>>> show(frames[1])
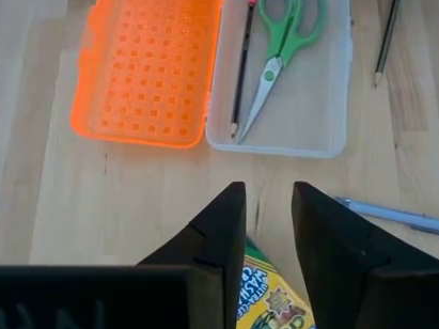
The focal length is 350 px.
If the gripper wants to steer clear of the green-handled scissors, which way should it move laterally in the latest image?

left

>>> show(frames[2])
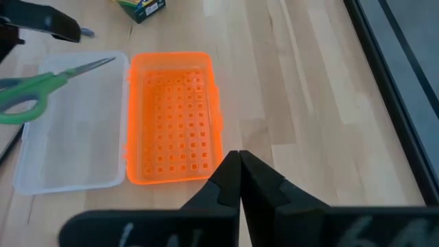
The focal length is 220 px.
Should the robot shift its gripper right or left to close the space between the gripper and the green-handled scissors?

left

